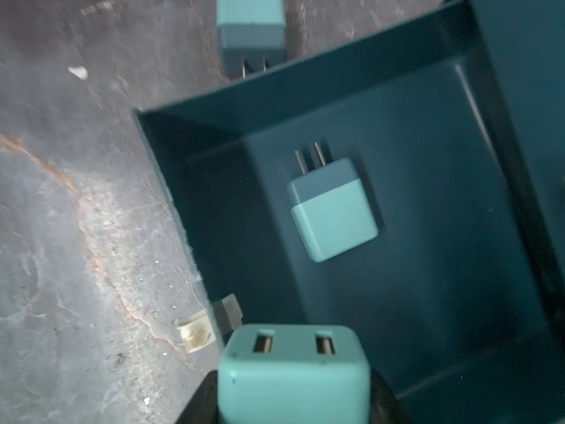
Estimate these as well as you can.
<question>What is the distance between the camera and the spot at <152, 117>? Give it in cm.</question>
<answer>13.1 cm.</answer>
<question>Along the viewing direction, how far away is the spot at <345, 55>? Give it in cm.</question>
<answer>14.3 cm.</answer>
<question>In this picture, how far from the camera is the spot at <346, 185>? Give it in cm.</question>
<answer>15.6 cm.</answer>
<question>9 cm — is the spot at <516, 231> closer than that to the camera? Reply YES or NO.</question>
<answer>NO.</answer>
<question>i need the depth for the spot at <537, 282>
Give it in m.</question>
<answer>0.182 m.</answer>
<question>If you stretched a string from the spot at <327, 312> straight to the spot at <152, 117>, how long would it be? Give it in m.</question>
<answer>0.138 m.</answer>
